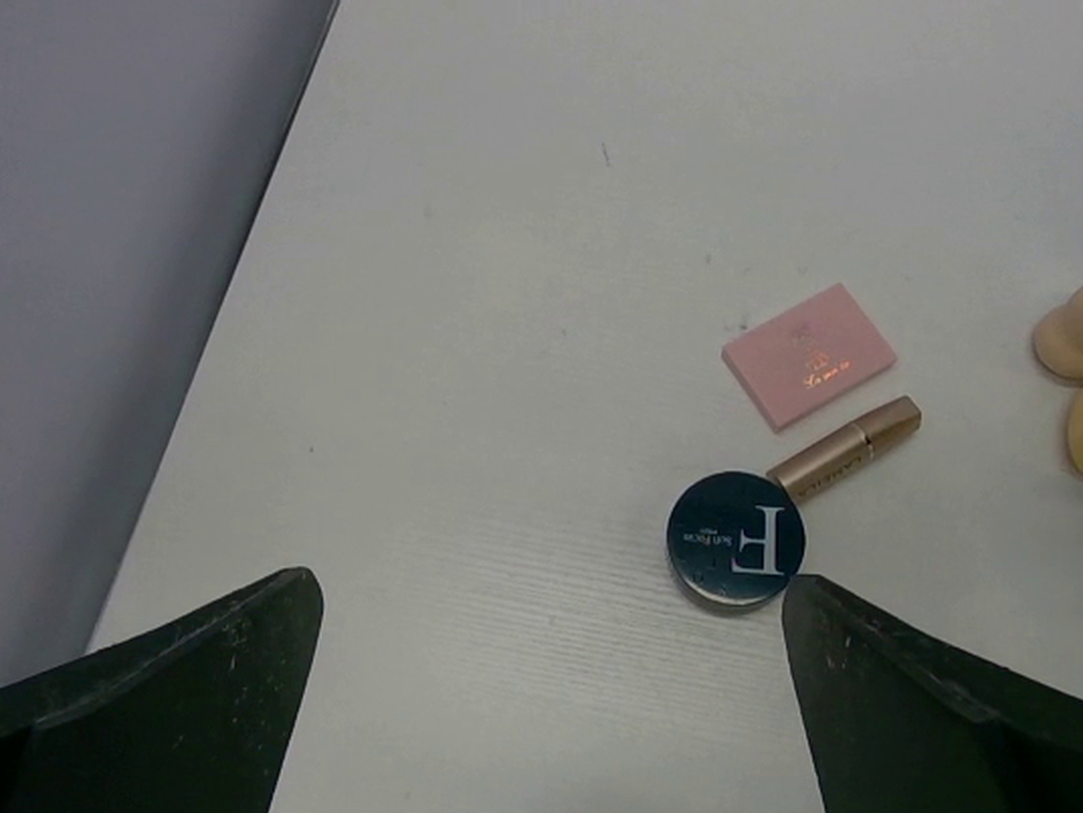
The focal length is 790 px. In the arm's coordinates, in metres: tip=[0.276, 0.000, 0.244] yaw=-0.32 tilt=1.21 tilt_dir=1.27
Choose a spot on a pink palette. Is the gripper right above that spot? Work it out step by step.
Pink palette: pixel (815, 352)
Where the gripper would land: (589, 693)
Error right in the picture ≈ 0.115 m
Error up in the picture ≈ 0.168 m
Picture right, in the arm's axes = (cos(yaw), sin(yaw)) = (cos(-0.32), sin(-0.32)) = (0.949, -0.315)
Picture up, in the arm's axes = (-sin(yaw), cos(yaw)) = (0.315, 0.949)
Move = error right × picture right + error up × picture up = 0.115 × (0.949, -0.315) + 0.168 × (0.315, 0.949) = (0.162, 0.123) m
Target = tip + move = (0.276, 0.000) + (0.162, 0.123) = (0.438, 0.123) m
Length of the move = √(0.162² + 0.123²) = 0.203 m
Lined up (within 0.02 m)? 0.203 ≥ 0.02, so no
